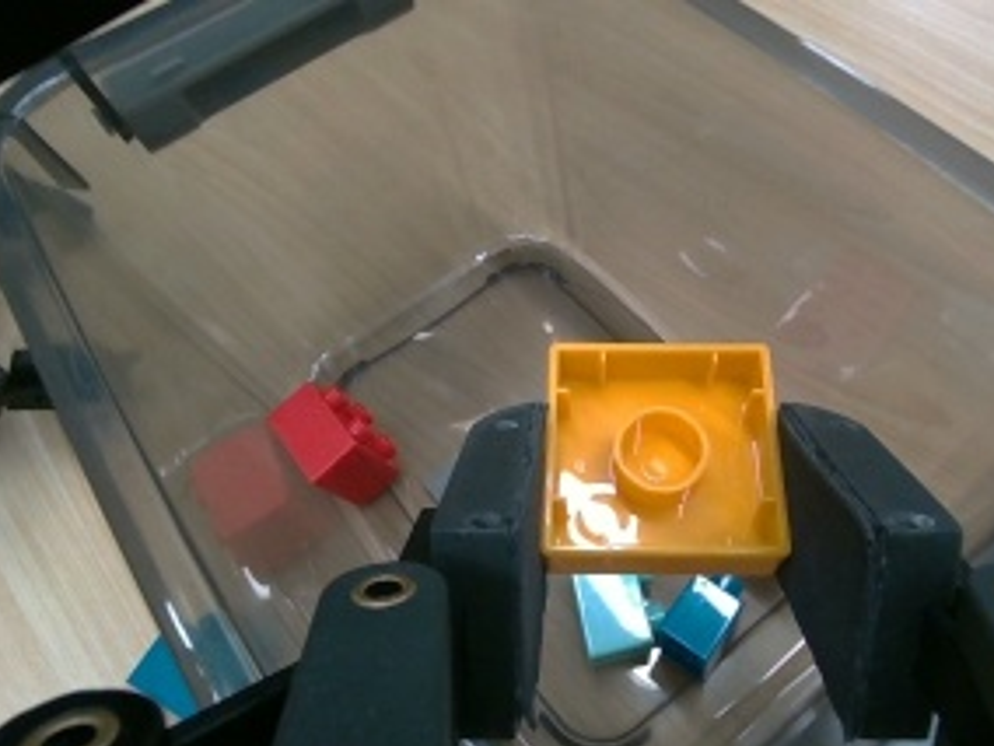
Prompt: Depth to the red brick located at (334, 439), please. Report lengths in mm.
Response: 237 millimeters

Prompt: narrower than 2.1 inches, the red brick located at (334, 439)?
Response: yes

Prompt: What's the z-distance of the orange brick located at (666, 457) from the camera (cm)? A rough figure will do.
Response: 10 centimeters

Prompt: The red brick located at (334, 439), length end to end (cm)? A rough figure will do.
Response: 4 centimeters

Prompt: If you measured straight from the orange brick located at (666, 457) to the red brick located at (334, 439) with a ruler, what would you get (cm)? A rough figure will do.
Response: 17 centimeters

